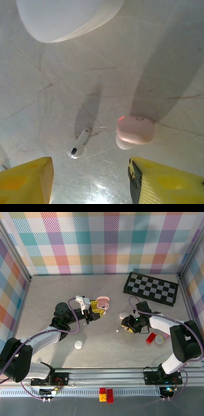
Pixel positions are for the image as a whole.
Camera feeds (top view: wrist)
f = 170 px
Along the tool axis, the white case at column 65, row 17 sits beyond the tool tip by 0.6 inches.
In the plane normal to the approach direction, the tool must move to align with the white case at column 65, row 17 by 0.5 inches left and 2.9 inches up.
